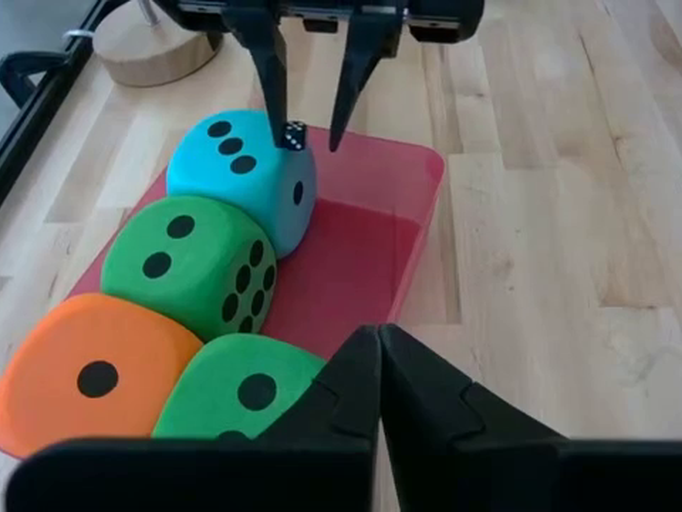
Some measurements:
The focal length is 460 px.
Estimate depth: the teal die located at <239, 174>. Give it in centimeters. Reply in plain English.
From the viewpoint of this photo, the teal die located at <239, 174> is 28.5 cm away.
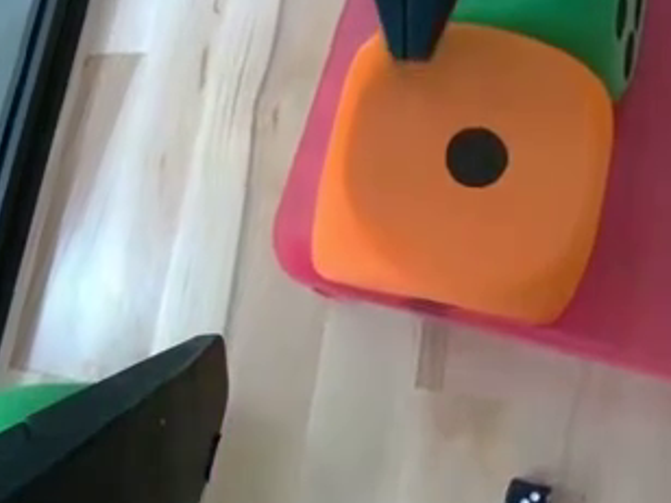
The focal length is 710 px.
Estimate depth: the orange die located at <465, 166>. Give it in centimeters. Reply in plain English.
From the viewpoint of this photo, the orange die located at <465, 166> is 19.5 cm away.
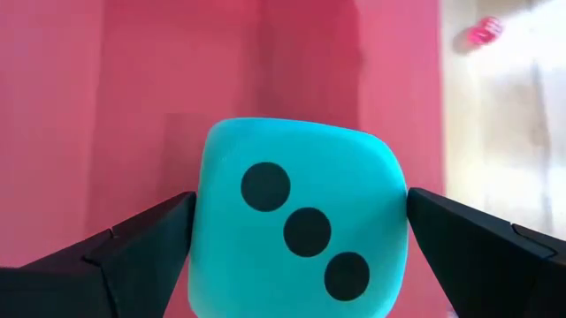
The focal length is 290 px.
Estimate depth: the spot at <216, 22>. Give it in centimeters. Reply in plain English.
From the viewpoint of this photo, the spot at <216, 22> is 18.2 cm away.
